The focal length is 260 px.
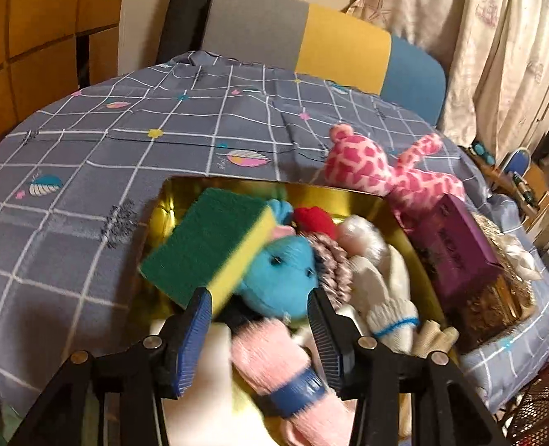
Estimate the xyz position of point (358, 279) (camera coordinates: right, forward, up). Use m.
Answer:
(0.085, 0.243, -0.057)

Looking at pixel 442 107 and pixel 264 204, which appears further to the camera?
pixel 442 107

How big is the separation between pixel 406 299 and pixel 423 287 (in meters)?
0.047

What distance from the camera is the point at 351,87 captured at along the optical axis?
0.883 metres

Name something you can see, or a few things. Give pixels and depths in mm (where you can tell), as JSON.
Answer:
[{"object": "gold tray", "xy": [165, 205], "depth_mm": 257}, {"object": "blue band", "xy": [298, 393]}, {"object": "blue plush toy", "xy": [286, 280], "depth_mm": 190}]

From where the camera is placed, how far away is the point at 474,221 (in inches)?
8.68

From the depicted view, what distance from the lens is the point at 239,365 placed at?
15.8 cm

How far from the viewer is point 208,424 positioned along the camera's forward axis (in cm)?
12.7

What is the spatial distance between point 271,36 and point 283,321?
977 millimetres

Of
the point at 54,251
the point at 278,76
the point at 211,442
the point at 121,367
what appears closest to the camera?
the point at 121,367

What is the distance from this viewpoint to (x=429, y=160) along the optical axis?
2.210ft

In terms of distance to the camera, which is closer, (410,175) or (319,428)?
(319,428)

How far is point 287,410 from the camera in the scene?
0.471 feet

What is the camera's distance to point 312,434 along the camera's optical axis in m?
0.131

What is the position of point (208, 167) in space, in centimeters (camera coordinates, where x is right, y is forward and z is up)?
(-9.6, 35.8, 8.2)

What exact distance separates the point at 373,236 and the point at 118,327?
10.84 inches

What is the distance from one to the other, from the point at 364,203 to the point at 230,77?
580mm

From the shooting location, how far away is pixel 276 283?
18.8 cm
